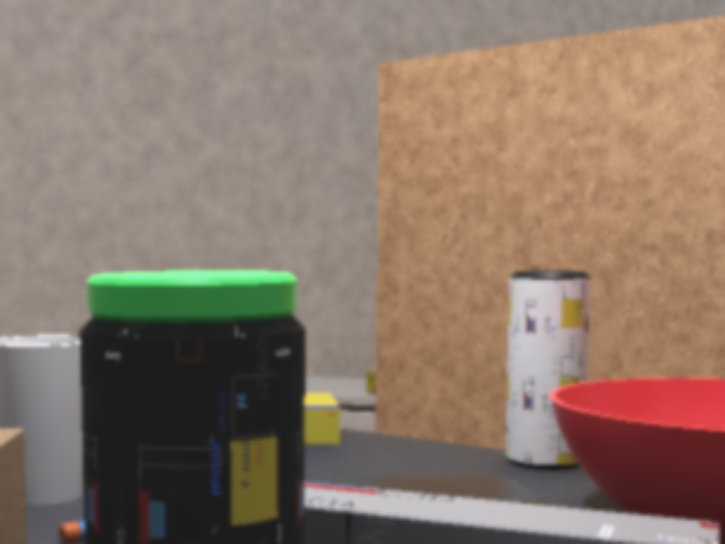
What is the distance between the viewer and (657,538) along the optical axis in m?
0.424

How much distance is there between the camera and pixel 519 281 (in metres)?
0.734

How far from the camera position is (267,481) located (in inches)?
14.40

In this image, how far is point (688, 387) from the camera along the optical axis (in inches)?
27.18

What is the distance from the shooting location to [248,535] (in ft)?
1.184

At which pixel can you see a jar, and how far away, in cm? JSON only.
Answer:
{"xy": [194, 472], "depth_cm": 35.3}

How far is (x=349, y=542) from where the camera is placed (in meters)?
0.455

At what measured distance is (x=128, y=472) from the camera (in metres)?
0.356
